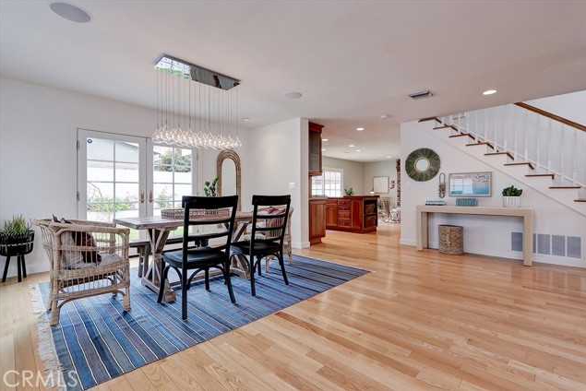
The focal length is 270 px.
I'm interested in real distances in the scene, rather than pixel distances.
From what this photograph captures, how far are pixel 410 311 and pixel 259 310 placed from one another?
134 centimetres

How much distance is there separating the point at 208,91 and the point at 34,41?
5.84 feet

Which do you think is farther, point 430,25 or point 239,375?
point 430,25

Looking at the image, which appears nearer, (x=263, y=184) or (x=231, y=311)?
(x=231, y=311)

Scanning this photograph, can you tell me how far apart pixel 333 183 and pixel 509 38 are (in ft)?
29.7

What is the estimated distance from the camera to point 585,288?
9.71 ft

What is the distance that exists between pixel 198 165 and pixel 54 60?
2.61 metres

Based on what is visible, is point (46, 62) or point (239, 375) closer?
point (239, 375)

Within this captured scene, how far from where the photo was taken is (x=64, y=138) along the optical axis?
3741 millimetres

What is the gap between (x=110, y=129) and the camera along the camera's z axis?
4.12 m

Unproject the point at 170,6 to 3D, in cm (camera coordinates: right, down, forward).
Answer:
(-92, -141, 199)

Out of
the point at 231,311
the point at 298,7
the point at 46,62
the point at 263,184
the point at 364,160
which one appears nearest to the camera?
the point at 298,7

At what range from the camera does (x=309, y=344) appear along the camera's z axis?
1864mm

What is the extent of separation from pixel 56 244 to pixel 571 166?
6.72 meters

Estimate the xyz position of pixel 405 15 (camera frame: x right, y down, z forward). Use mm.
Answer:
(887, -1421, 2096)

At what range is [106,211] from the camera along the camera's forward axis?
4129mm

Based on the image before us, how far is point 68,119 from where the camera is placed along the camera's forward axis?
3.78 m

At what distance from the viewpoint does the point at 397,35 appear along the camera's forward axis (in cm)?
237

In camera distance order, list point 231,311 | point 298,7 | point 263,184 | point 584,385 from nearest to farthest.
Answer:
1. point 584,385
2. point 298,7
3. point 231,311
4. point 263,184

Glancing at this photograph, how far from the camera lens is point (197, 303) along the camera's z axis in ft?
8.29

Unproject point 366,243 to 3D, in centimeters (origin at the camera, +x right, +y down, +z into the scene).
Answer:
(156, 102, 563)

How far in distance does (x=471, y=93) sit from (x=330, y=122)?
8.13 ft

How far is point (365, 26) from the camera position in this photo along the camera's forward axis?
2.24 metres
